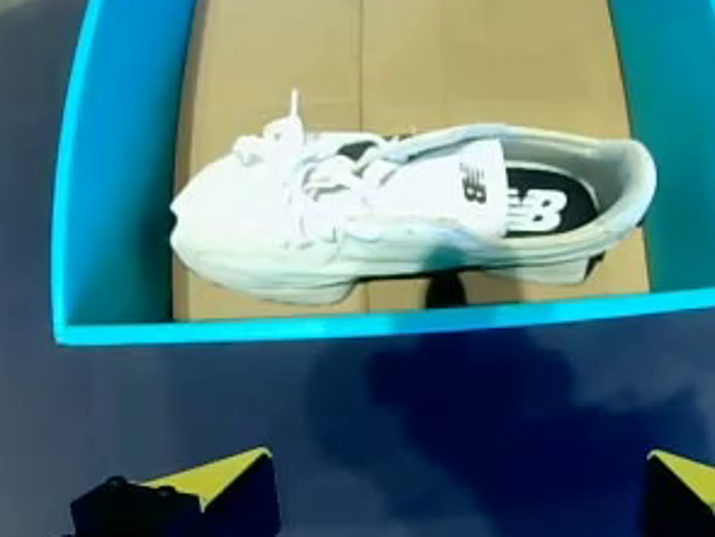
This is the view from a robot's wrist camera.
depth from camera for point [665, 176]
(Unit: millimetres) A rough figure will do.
305
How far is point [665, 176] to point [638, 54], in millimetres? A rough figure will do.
102
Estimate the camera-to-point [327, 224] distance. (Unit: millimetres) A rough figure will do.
268
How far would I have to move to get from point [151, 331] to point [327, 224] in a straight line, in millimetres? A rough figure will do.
105
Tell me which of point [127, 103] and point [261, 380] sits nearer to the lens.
point [127, 103]
